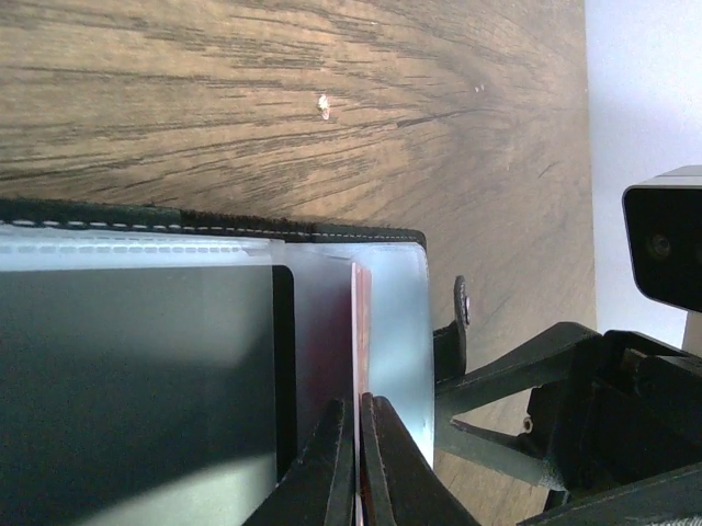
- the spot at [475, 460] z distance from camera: 6.2in
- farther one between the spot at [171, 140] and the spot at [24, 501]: The spot at [171, 140]
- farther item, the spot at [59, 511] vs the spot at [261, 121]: The spot at [261, 121]
